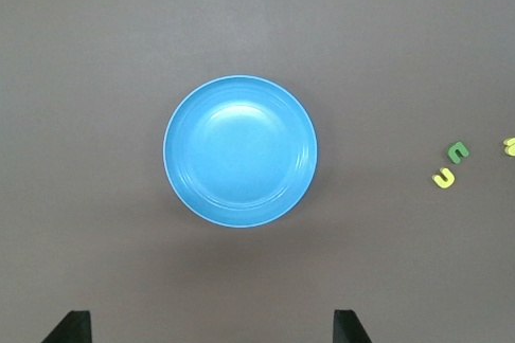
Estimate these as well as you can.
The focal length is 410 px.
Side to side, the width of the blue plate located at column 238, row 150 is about 19.7 cm.
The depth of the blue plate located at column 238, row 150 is 54.5 cm.
